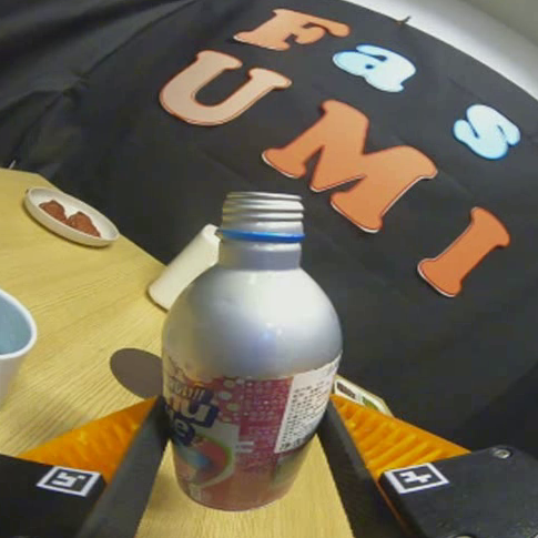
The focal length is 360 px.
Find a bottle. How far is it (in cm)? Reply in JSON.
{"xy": [250, 325], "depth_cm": 10.8}
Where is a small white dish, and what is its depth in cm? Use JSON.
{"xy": [32, 198], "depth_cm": 62.5}
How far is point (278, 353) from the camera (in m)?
0.11
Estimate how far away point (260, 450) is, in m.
0.12
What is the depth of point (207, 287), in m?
0.12
